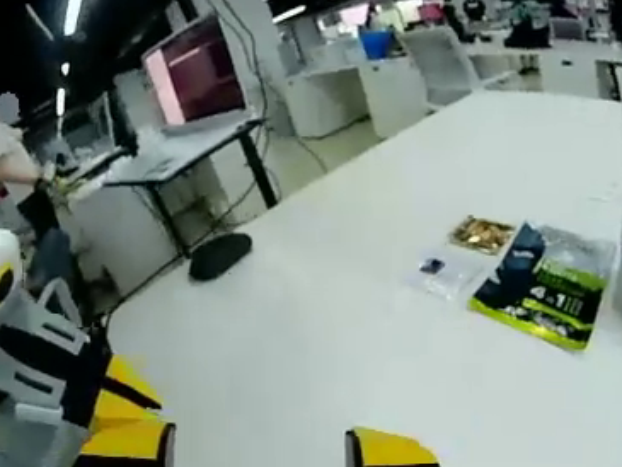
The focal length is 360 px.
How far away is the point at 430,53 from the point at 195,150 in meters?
1.64

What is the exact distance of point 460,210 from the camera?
16.92 inches

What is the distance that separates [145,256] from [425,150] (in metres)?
1.55

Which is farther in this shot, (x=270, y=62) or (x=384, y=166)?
(x=270, y=62)

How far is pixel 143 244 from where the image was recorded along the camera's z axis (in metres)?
1.71

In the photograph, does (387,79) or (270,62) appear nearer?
(387,79)

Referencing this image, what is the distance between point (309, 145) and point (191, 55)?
3.01 m

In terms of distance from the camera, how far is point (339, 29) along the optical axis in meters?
5.11

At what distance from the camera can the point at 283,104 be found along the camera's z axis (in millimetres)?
3970

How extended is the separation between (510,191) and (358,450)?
1.451 ft

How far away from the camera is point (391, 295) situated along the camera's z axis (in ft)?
1.10

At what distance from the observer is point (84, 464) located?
0.200ft

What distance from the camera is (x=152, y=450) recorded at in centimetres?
7.5

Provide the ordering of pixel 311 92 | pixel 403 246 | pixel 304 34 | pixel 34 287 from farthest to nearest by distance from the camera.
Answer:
pixel 304 34 → pixel 311 92 → pixel 34 287 → pixel 403 246

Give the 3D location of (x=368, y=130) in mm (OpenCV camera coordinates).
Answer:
(612, -1052, 3569)

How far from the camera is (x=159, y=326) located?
0.39 metres

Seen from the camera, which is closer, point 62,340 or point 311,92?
point 62,340

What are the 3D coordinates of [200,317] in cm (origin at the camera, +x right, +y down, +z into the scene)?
(-12.4, 9.5, 38.6)

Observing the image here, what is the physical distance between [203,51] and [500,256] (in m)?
0.65

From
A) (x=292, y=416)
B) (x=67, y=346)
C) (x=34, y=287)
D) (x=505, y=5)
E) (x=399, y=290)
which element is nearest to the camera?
(x=67, y=346)

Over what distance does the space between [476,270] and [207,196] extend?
1.99m

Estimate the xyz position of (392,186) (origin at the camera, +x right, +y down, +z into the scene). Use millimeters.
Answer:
(126, -72, 542)

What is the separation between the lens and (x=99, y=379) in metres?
0.19
